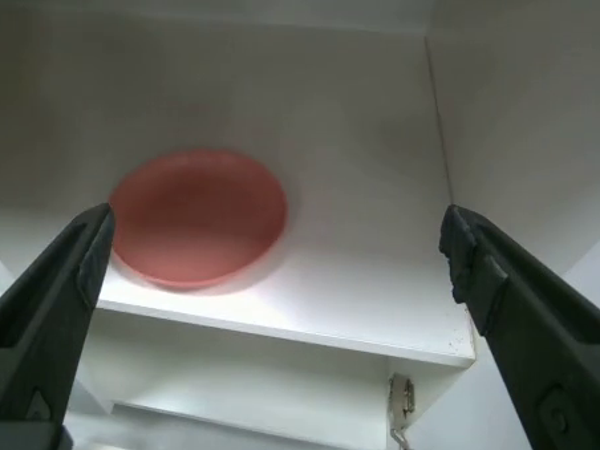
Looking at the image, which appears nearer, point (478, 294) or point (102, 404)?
point (478, 294)

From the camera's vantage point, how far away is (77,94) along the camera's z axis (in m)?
0.467

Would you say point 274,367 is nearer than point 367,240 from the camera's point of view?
No

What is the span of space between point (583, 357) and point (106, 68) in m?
0.543

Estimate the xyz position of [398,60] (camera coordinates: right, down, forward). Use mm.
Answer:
(113, -191, 515)

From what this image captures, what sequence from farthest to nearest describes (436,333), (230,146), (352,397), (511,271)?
1. (352,397)
2. (230,146)
3. (436,333)
4. (511,271)

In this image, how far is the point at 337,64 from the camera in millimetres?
509

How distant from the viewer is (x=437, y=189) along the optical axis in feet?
1.348

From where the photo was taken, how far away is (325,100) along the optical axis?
475mm

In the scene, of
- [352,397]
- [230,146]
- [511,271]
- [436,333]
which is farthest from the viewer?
[352,397]

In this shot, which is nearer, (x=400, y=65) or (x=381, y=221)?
(x=381, y=221)

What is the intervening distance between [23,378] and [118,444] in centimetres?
66.7

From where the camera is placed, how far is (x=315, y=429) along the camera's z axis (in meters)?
0.543

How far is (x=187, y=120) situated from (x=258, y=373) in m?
0.341

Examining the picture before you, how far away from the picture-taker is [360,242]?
1.233 ft

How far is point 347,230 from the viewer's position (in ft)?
1.254

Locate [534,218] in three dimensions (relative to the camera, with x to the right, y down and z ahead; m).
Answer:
(0.140, -0.004, 0.276)

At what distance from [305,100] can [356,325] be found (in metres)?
0.258

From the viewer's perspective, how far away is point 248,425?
0.542 metres

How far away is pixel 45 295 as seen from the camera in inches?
3.39

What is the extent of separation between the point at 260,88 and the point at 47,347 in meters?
0.443

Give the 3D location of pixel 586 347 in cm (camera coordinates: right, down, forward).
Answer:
(4.9, 2.1, 8.0)

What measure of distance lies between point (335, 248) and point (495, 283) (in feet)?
0.884
